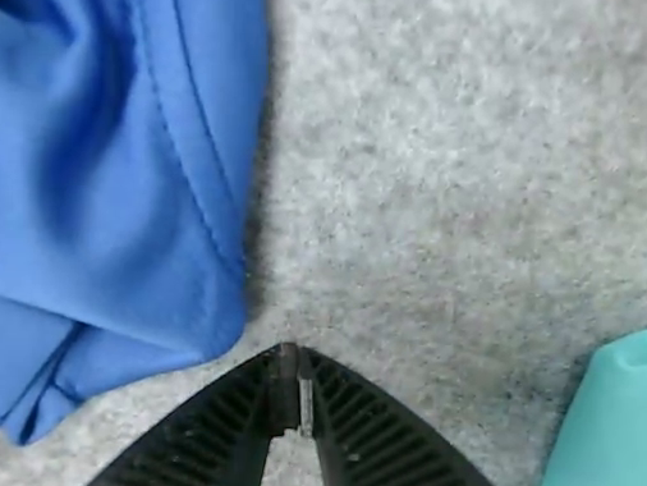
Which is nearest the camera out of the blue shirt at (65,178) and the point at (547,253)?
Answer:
blue shirt at (65,178)
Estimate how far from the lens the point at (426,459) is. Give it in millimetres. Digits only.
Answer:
90
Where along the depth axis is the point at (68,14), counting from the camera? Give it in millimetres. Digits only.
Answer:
93
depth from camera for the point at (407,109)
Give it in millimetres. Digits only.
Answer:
113
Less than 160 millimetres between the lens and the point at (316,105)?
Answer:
yes
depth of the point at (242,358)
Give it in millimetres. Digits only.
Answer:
123
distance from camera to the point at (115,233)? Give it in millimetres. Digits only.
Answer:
91
